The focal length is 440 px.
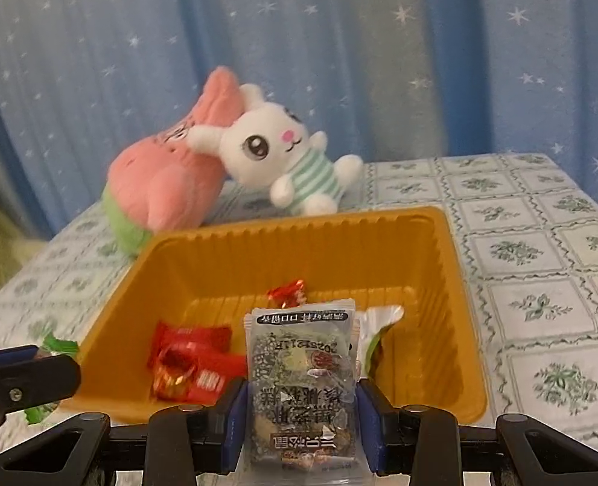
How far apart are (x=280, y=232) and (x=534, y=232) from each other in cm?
26.9

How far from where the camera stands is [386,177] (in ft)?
2.06

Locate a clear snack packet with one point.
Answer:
[300,395]

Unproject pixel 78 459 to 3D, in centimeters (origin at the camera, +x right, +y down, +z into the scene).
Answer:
(-3.9, 3.7, 6.6)

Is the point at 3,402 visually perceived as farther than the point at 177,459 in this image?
Yes

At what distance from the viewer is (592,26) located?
21.48 inches

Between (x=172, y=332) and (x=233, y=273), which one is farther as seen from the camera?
(x=233, y=273)

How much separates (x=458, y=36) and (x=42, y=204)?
4.055 ft

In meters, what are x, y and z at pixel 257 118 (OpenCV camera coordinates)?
(-0.047, -0.144, 0.504)

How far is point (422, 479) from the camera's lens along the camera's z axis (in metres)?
0.07

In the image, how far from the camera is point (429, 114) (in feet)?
2.09

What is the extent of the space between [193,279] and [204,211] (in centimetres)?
11.6

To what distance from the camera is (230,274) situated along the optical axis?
417 millimetres

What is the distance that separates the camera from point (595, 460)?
0.06m

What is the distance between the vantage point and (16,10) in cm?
91.1

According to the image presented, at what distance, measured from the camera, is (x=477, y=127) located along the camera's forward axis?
2.298 ft

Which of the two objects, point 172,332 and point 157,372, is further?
point 172,332

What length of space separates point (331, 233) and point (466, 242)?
0.16 meters
